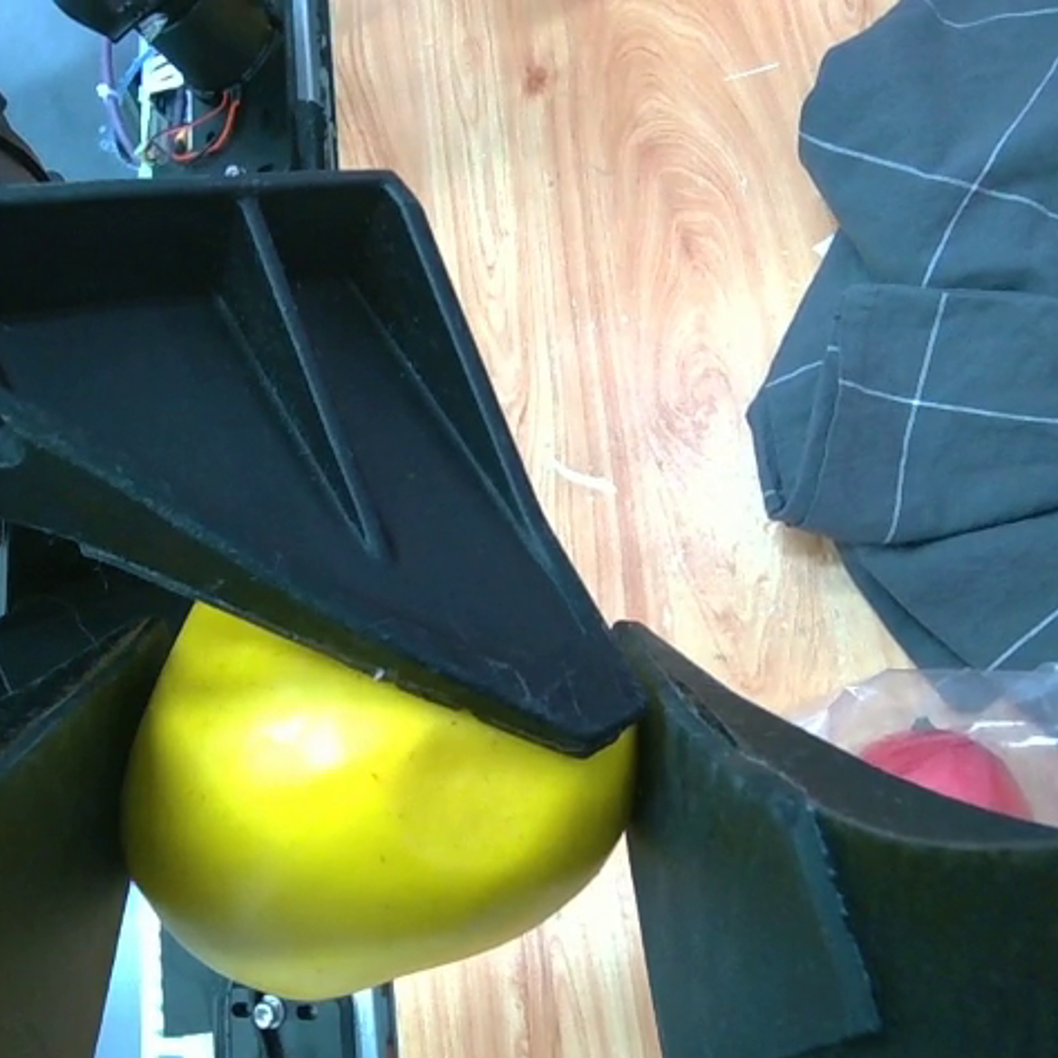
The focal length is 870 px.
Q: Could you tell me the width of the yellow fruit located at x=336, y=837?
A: My estimate is 6.1 cm.
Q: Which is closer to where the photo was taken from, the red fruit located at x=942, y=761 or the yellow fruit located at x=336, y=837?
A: The yellow fruit is closer.
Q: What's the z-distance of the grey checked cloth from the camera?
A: Depth: 30.0 cm.
